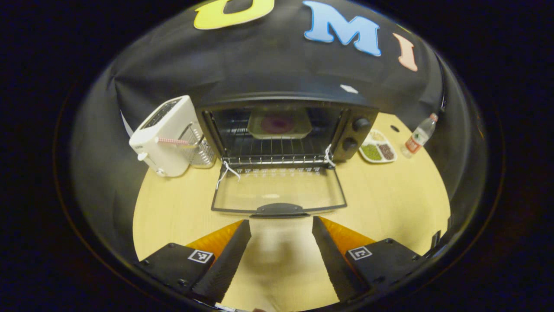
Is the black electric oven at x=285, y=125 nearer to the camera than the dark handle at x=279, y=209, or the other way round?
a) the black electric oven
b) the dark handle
b

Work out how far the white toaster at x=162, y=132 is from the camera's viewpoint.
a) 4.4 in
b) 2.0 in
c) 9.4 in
c

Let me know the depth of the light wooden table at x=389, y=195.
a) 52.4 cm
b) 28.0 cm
b

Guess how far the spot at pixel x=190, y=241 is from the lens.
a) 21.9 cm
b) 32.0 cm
a

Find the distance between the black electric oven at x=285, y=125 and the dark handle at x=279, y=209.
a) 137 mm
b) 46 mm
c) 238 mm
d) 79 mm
c

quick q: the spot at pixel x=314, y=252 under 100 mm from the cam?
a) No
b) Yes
a

